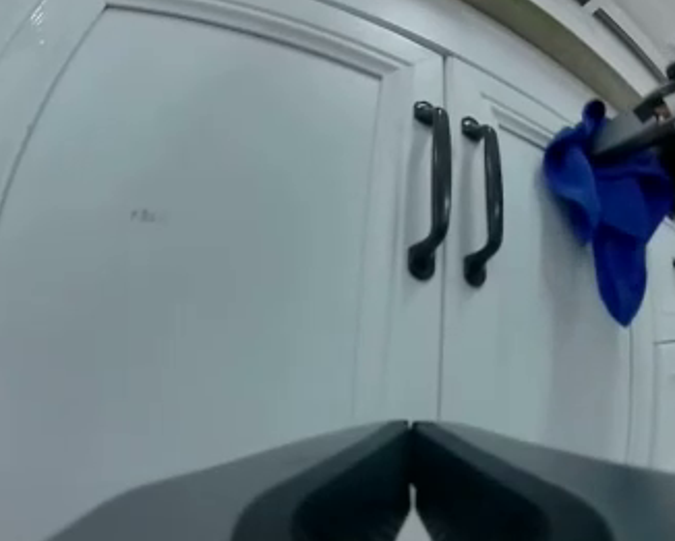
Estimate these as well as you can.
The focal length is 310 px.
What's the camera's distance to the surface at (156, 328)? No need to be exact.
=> About 136 millimetres from the camera.
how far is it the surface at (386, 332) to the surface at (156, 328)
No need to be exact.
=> It comes to 111 millimetres.
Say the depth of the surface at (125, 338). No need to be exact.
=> 131 millimetres, roughly.
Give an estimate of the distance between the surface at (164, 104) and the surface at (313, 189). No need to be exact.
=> Straight line: 94 millimetres.
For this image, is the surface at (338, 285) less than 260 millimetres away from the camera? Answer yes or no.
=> Yes.
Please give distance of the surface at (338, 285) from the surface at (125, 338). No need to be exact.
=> Just about 103 millimetres.
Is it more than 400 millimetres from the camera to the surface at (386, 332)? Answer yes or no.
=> No.
